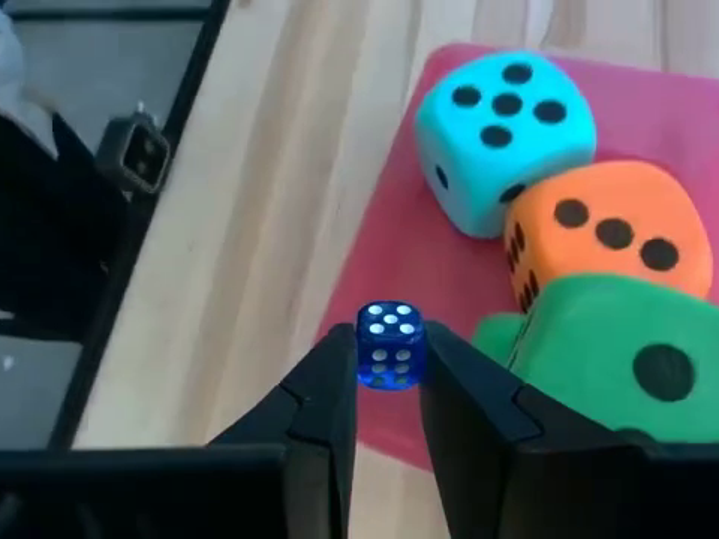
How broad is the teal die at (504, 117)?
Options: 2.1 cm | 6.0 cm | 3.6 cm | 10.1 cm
10.1 cm
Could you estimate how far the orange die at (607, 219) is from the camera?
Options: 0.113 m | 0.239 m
0.239 m
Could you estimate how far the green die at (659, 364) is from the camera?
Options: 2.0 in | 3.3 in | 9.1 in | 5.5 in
5.5 in
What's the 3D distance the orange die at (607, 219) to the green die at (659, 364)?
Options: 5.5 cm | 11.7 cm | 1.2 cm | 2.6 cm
11.7 cm
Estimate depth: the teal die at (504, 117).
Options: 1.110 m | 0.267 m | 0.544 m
0.267 m
